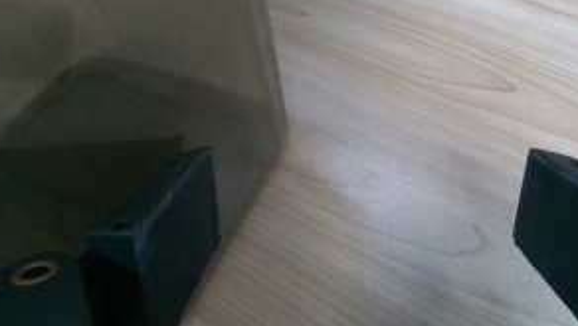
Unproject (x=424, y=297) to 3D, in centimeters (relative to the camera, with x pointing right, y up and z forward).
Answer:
(4.1, -4.0, 12.7)

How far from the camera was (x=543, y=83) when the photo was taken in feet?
0.512

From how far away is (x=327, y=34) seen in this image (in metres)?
0.192

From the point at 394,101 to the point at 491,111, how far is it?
0.036 m

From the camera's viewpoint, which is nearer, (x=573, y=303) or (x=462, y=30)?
(x=573, y=303)

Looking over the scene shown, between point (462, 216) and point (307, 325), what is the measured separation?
2.36 inches

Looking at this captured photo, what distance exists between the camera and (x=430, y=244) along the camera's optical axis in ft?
0.440

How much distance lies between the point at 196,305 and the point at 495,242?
0.096 m

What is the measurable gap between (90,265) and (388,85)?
0.432 feet

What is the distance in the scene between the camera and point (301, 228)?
0.146 meters

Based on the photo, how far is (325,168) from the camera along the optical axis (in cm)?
15.6

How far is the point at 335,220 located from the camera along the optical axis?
0.145 m

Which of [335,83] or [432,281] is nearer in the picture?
[432,281]

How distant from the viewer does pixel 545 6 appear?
0.576 feet

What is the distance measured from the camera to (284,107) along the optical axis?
16.7cm

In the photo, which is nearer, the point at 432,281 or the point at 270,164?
the point at 432,281

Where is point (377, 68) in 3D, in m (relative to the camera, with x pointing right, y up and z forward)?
(0.037, 0.040, 0.176)

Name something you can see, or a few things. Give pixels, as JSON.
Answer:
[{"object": "box wall", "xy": [84, 46]}]
